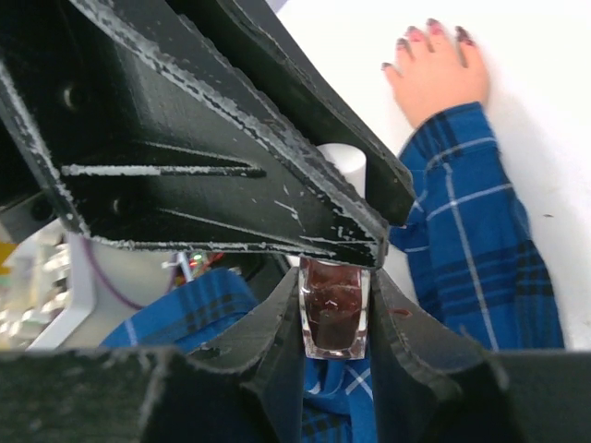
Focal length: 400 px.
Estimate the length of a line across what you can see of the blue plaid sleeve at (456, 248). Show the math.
Actual size ≈ 10.3 cm
Edge pixels: (410, 268), (526, 219)
Size in pixels = √((526 - 410)² + (268 - 219)²) = 126 px
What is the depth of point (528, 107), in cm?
34.7
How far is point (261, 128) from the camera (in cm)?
8.3
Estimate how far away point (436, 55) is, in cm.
37.7
